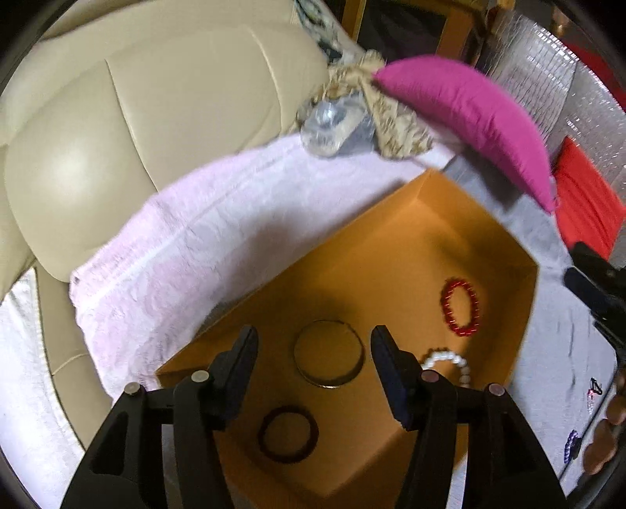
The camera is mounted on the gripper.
Query: What distance separates the orange box located at (395, 251) from the camera (centimeters)? Roughly is fine. Say it as you would aloud.
Result: Twenty-six centimetres
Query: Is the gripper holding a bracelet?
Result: No, its jaws are empty.
Query: What's the camera's distance to the pink towel located at (204, 231) (centimeters)? Roughly is fine. Say it as you would aloud.
Result: Twenty-six centimetres
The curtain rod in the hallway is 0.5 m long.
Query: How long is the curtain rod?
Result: The curtain rod is 0.5 m long.
Query: Determine whether the magenta pillow located at (466, 114) is positioned farther from the camera than pixel (368, 143). True or false?
Result: False
Query: For this image, is pixel (290, 148) less than 20 centimetres away from the camera? True or false?
Result: False
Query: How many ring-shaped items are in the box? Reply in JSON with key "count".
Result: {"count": 4}
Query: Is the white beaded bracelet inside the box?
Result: Yes, the white beaded bracelet is inside the box.
